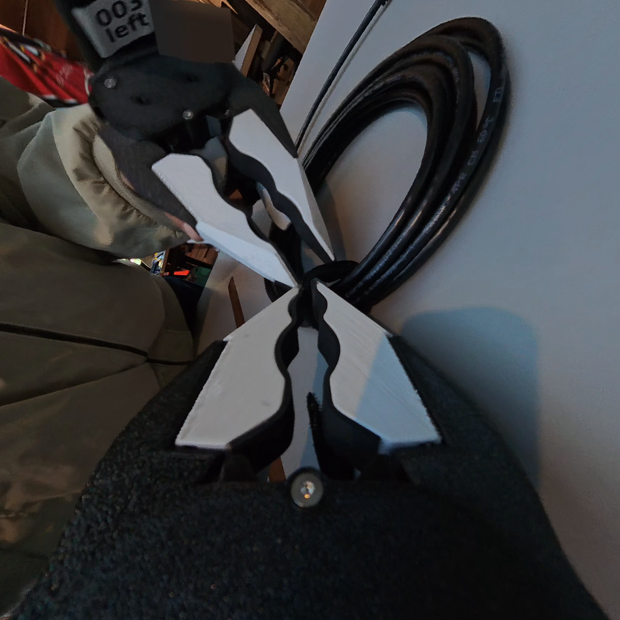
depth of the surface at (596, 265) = 83 mm
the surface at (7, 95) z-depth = 305 mm
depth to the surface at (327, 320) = 104 mm
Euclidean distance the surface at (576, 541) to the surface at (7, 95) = 547 mm
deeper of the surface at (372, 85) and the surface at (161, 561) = The surface at (372, 85)
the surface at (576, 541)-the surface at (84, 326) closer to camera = The surface at (576, 541)
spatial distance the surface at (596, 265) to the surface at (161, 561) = 128 mm
